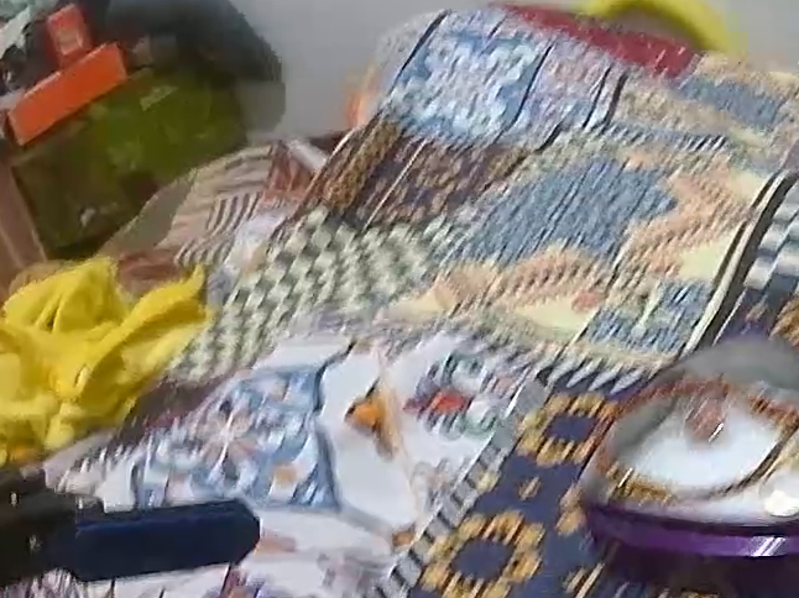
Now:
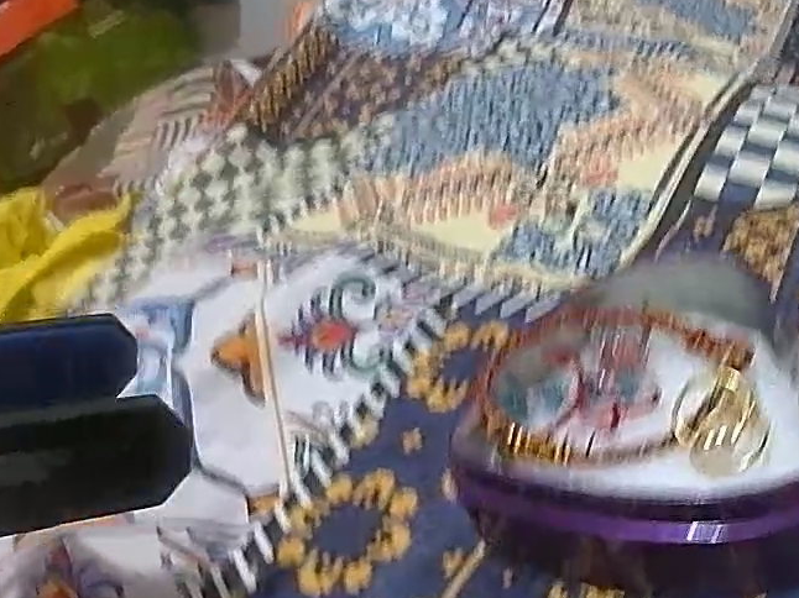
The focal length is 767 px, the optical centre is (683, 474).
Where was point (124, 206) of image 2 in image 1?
[197, 278]
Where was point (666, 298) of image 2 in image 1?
[734, 374]
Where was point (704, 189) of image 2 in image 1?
[754, 280]
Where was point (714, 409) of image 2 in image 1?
[778, 458]
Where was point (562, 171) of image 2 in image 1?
[633, 264]
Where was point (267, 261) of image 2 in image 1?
[379, 338]
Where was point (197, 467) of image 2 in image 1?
[341, 511]
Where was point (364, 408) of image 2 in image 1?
[482, 463]
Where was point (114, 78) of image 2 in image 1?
[166, 150]
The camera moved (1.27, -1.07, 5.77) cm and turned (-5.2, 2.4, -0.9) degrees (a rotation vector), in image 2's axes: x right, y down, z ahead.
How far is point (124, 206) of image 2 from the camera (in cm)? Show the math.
In image 1: (197, 278)
Lens distortion: too large to triangulate
Depth by eye ≈ 55.5 cm
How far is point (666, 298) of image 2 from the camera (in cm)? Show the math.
In image 1: (734, 374)
Lens distortion: small
Without the rotation = (734, 374) rotated by (5.2, -2.4, 0.9) degrees = (704, 303)
Parallax in x = 704 − 666 = 38 px
Pixels from centre = 704 − 683 = 21 px
Depth = (focal length × move right − pixels from centre × move ahead) / parallax = (767 × 1.27 − 21 × 5.77) / 38 = (974.09 − 121.17) / 38 = 852.92 / 38 = 22.4 cm
